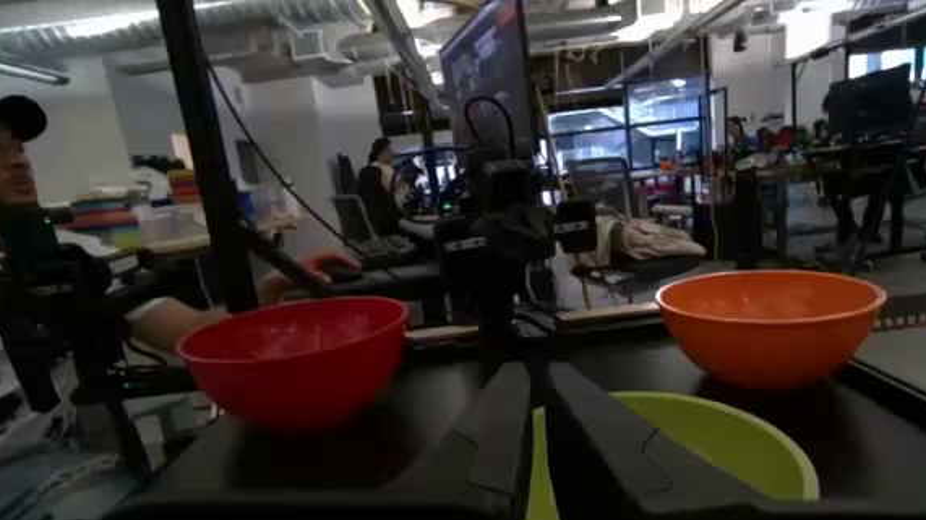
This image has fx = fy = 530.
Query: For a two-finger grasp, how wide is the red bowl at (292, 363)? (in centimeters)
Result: about 20.0 centimeters
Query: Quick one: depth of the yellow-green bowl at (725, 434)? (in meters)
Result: about 0.349 meters
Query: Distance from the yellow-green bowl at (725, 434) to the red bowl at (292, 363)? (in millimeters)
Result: about 359 millimeters
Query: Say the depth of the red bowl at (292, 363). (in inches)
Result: about 18.8 inches
